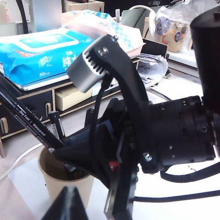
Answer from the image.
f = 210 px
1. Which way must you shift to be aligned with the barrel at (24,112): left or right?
Left
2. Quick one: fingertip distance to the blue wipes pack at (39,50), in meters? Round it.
Roughly 0.31 meters
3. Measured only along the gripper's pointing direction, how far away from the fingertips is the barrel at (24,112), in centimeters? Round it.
Roughly 13 centimeters
